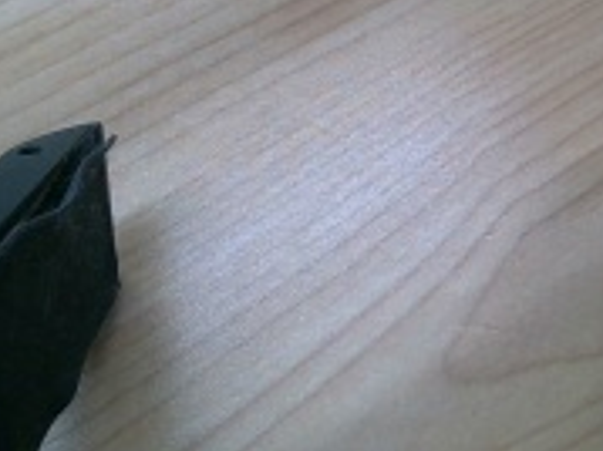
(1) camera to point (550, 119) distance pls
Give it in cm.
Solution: 11.3 cm
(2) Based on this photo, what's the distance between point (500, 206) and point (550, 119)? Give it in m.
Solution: 0.018 m
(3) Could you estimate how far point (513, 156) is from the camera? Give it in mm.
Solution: 111 mm
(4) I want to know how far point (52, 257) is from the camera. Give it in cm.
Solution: 7.4 cm
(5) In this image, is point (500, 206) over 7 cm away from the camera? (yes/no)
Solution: yes
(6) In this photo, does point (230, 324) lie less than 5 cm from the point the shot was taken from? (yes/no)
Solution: no
